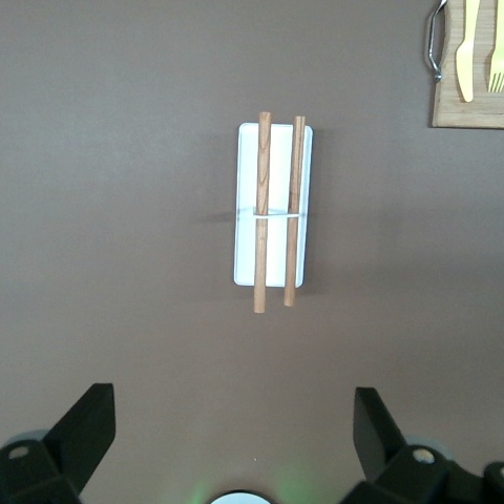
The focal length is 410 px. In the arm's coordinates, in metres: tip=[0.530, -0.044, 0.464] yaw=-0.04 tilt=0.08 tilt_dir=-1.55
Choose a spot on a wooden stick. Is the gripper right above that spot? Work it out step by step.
Wooden stick: pixel (297, 130)
Going straight down, the gripper lands at: (252, 247)
Offset right in the picture ≈ 0.059 m
Offset up in the picture ≈ 0.155 m
Picture right, in the arm's axes = (cos(yaw), sin(yaw)) = (cos(-0.04), sin(-0.04)) = (0.999, -0.040)
Picture up, in the arm's axes = (-sin(yaw), cos(yaw)) = (0.040, 0.999)
Move = offset right * picture right + offset up * picture up = 0.059 * (0.999, -0.040) + 0.155 * (0.040, 0.999) = (0.065, 0.152) m
New position = tip + move = (0.530, -0.044) + (0.065, 0.152) = (0.595, 0.108) m
Length of the move = sqrt(0.065^2 + 0.152^2) = 0.165 m
Lined up (within 0.02 m)? 0.165 >= 0.02, so no
